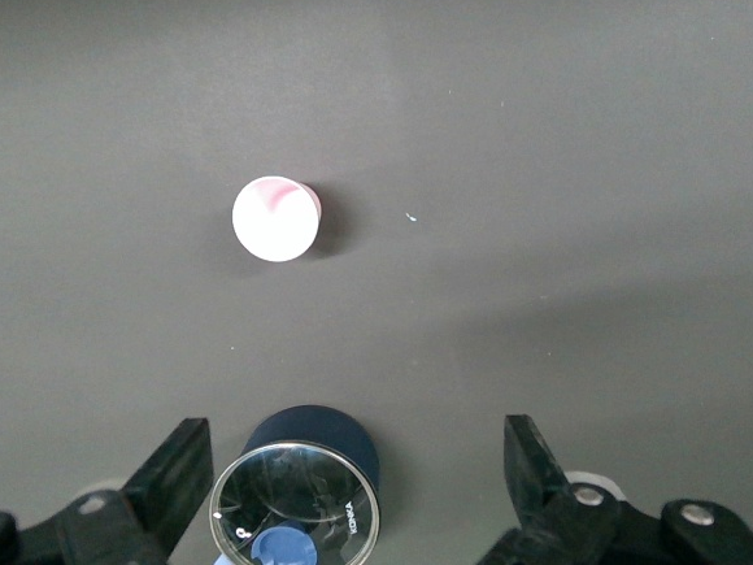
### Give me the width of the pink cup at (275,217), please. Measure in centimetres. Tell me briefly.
Looks like 8.0 cm.

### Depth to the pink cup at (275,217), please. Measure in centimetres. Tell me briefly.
46.9 cm.

